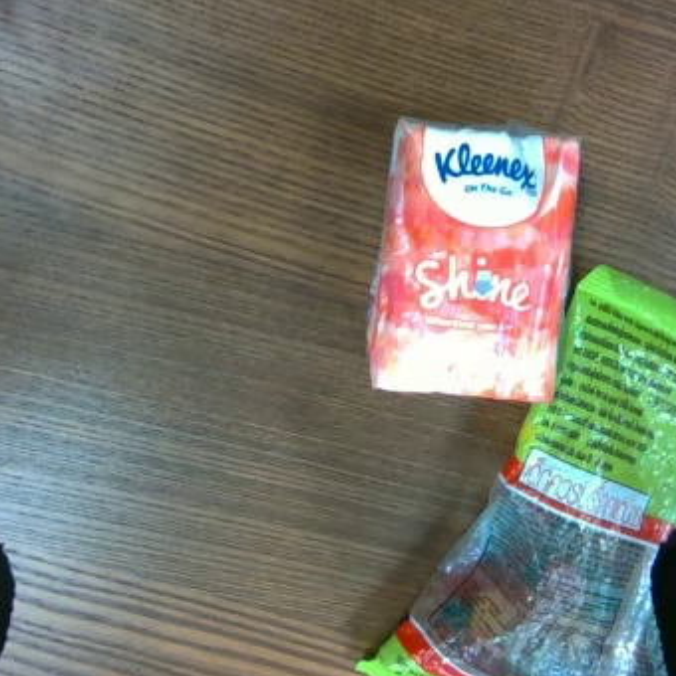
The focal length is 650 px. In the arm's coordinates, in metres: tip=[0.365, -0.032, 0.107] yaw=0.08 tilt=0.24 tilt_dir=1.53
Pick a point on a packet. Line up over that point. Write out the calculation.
Packet: at (482, 187)
Going straight down, the gripper lands at: (321, 360)
Gap right in the image ≈ 0.042 m
Gap up in the image ≈ 0.055 m
Image right, in the arm's axes = (cos(yaw), sin(yaw)) = (cos(0.08), sin(0.08)) = (0.997, 0.080)
Image up, in the arm's axes = (-sin(yaw), cos(yaw)) = (-0.080, 0.997)
Move = gap right × image right + gap up × image up = 0.042 × (0.997, 0.080) + 0.055 × (-0.080, 0.997) = (0.037, 0.058) m
Goal = tip + move = (0.365, -0.032) + (0.037, 0.058) = (0.402, 0.026) m
Length of the move = √(0.037² + 0.058²) = 0.069 m
Lined up before the move (within 0.02 m)? 0.069 ≥ 0.02, so no
